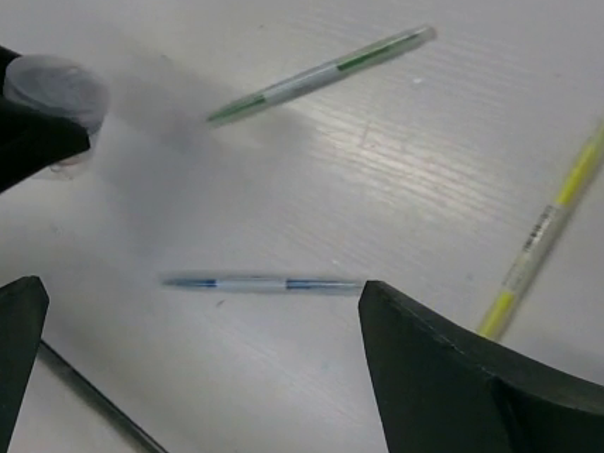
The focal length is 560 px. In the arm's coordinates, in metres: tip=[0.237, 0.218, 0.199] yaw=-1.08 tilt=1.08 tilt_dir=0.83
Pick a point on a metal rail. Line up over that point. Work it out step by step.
Metal rail: at (124, 429)
Going straight down, the gripper lands at: (388, 288)
Error right in the image ~ -0.187 m
Error up in the image ~ -0.102 m
Image right, in the arm's axes = (cos(yaw), sin(yaw)) = (cos(-1.08), sin(-1.08)) = (0.471, -0.882)
Image up, in the arm's axes = (-sin(yaw), cos(yaw)) = (0.882, 0.471)
Move = error right * image right + error up * image up = -0.187 * (0.471, -0.882) + (-0.102) * (0.882, 0.471) = (-0.178, 0.117) m
New position = tip + move = (0.237, 0.218) + (-0.178, 0.117) = (0.059, 0.335) m
Length of the move = sqrt((-0.178)**2 + 0.117**2) = 0.213 m
Lined up already (within 0.02 m)? 0.213 >= 0.02, so no
